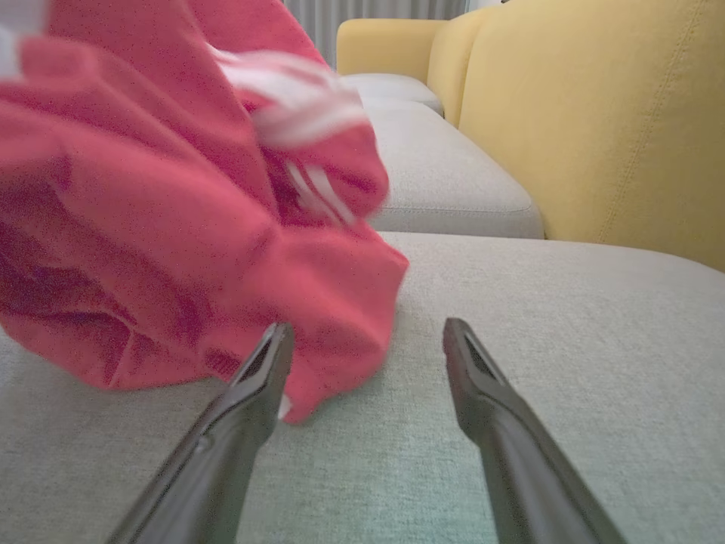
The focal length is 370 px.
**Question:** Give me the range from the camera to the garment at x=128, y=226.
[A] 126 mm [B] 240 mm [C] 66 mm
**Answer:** [A]

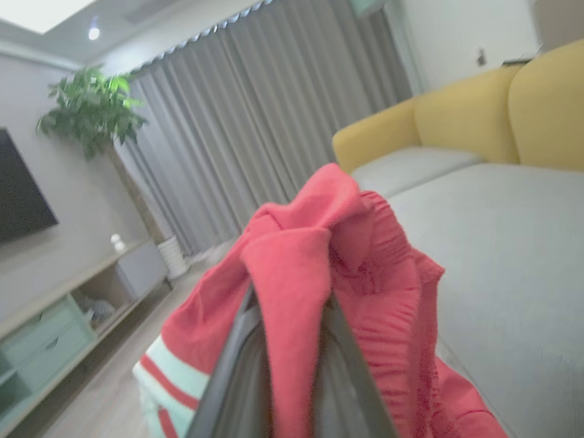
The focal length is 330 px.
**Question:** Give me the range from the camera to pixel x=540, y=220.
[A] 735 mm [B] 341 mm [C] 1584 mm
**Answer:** [A]

